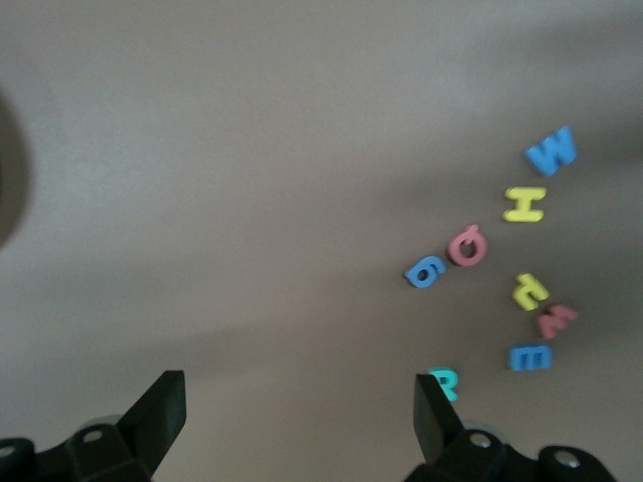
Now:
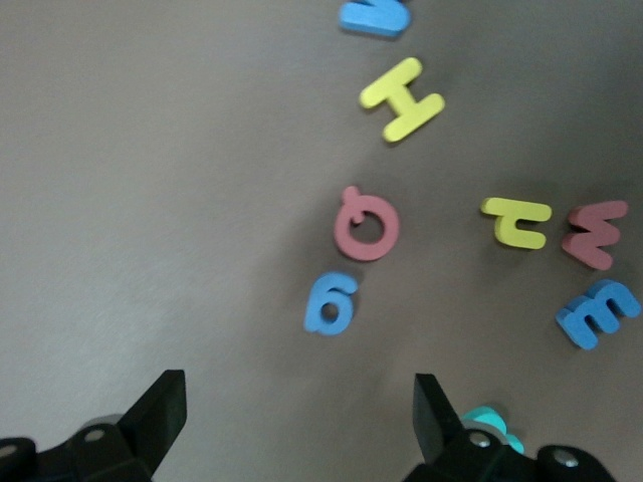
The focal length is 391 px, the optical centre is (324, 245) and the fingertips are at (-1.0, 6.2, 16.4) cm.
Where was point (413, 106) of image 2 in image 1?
[526, 210]
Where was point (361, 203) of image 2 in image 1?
[474, 236]
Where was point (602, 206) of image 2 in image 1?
[567, 309]
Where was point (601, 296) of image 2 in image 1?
[536, 349]
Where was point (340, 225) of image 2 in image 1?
[459, 239]
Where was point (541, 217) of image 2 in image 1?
[540, 297]
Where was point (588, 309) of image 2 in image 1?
[526, 351]
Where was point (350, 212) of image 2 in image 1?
[466, 236]
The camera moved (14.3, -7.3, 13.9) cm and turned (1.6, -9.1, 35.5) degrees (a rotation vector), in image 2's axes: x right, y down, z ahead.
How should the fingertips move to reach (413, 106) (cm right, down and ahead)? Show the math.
Match in image 1: (526, 210)
Lens distortion: small
Without the rotation = (526, 210) rotated by (-1.6, 9.1, -35.5) degrees = (544, 78)
Parallax in x = 544 - 413 = 131 px
Pixels from centre = 544 - 324 = 220 px
Depth = (focal length × move right - pixels from centre × move ahead) / parallax = (391 × 14.3 - 220 × 13.9) / 131 = (5591.3 - 3058) / 131 = 2533.3 / 131 = 19.3 cm
Right of the camera = (x - centre x) × depth / focal length = (413 - 324) × 19.3 / 391 = 4.4 cm
Down from the camera = (y - centre y) × depth / focal length = (106 - 245) × 19.3 / 391 = -6.9 cm
Offset = (right, down, depth) - fingertips = (4.4, -6.9, 19.3) - (-1.0, 6.2, 16.4) = (5.4, -13.1, 2.9) cm
Would the fingertips close on that exact spot? no
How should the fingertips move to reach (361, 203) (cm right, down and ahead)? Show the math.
Match in image 1: (474, 236)
Lens distortion: small
Without the rotation = (474, 236) rotated by (-1.6, 9.1, -35.5) degrees = (513, 135)
Parallax in x = 513 - 361 = 152 px
Pixels from centre = 513 - 324 = 189 px
Depth = (focal length × move right - pixels from centre × move ahead) / parallax = (391 × 14.3 - 189 × 13.9) / 152 = (5591.3 - 2627.1) / 152 = 2964.2 / 152 = 19.5 cm
Right of the camera = (x - centre x) × depth / focal length = (361 - 324) × 19.5 / 391 = 1.8 cm
Down from the camera = (y - centre y) × depth / focal length = (203 - 245) × 19.5 / 391 = -2.1 cm
Offset = (right, down, depth) - fingertips = (1.8, -2.1, 19.5) - (-1.0, 6.2, 16.4) = (2.8, -8.3, 3.1) cm
Would the fingertips close on that exact spot? no
